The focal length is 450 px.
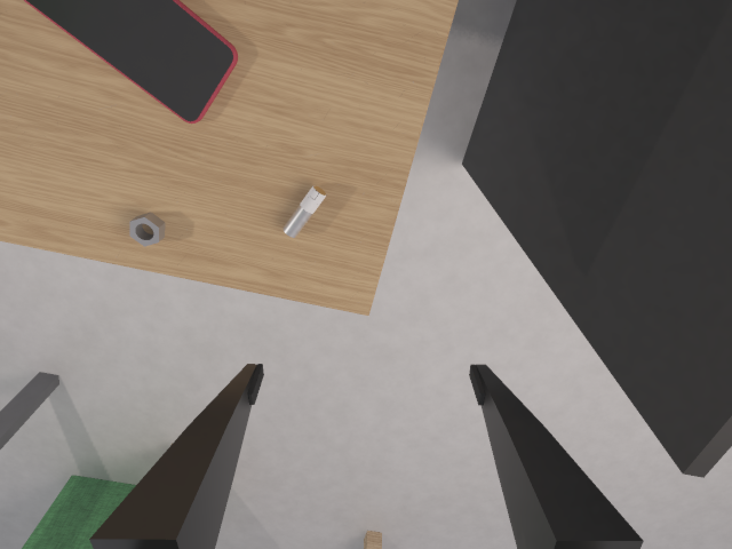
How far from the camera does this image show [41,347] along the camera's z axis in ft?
5.373

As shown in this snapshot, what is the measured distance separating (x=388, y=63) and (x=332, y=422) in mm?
1647

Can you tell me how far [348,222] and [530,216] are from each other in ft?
1.567

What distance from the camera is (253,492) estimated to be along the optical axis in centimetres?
200.8

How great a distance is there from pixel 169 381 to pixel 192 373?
0.339ft

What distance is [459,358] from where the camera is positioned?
5.385ft

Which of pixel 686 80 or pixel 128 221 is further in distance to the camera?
pixel 686 80

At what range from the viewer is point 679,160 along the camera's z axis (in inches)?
17.98

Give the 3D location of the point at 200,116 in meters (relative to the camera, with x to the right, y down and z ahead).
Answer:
(-0.134, -0.128, 0.361)

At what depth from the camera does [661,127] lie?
0.494 m

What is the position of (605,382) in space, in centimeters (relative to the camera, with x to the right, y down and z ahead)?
(90.6, 40.8, 168.7)

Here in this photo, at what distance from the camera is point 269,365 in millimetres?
1666

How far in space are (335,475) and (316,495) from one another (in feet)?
0.548

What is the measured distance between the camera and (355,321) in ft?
5.154

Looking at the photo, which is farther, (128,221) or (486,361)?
(486,361)

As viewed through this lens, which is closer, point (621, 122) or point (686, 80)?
point (686, 80)

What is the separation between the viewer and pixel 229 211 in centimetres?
40.7
